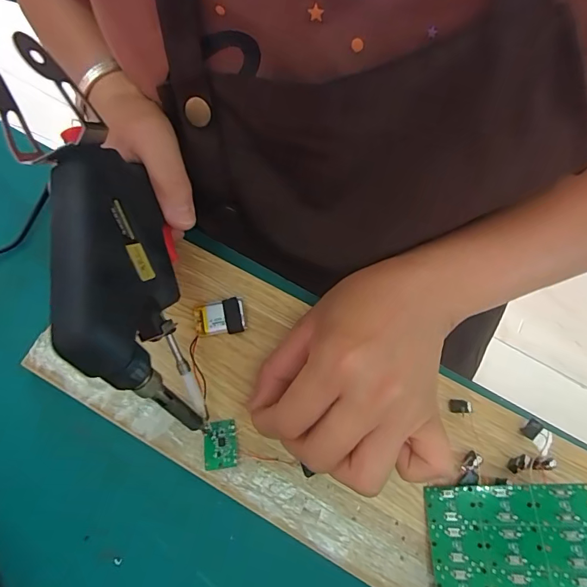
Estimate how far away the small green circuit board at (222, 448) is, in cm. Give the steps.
Edge pixels: (221, 419), (221, 469)
Actual size ~ 2.8 cm
Size in pixels = 469 - 419 = 50 px
Focal length ~ 420 px
Depth = focal length * actual size / size in pixels = 420 * 2.8 / 50 = 23.5 cm
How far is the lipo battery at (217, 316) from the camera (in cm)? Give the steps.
Edge pixels: (194, 316), (245, 316)
Actual size ~ 3.2 cm
Size in pixels = 245 - 194 = 51 px
Depth = focal length * actual size / size in pixels = 420 * 3.2 / 51 = 26.4 cm
